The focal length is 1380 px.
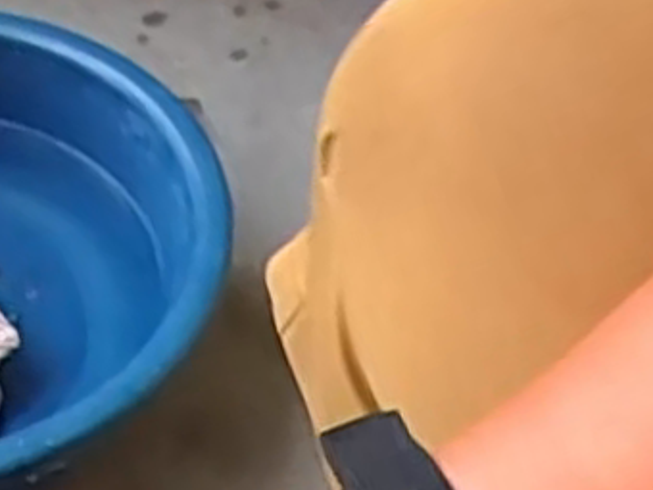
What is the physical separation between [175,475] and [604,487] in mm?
522

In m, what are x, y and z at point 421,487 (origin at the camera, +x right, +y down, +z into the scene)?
(0.020, 0.051, 0.299)

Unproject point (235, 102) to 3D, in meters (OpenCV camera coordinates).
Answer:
(-0.069, -0.108, 1.043)

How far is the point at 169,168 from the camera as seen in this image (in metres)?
0.822

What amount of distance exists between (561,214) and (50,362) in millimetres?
491

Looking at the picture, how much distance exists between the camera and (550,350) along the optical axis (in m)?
0.343

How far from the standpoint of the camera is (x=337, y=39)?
1.097 m

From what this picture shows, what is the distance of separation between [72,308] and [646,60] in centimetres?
51.2

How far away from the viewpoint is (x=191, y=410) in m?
0.812

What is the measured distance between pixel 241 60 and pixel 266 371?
0.326 metres

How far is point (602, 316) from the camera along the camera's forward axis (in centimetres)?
34.1

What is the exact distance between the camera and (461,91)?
35.1cm

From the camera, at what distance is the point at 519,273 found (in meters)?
0.346

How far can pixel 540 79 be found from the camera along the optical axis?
35.4 cm

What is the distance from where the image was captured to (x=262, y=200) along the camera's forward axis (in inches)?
38.64

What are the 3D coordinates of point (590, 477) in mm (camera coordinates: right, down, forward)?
(53, 47, 293)

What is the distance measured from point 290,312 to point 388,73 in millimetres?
110
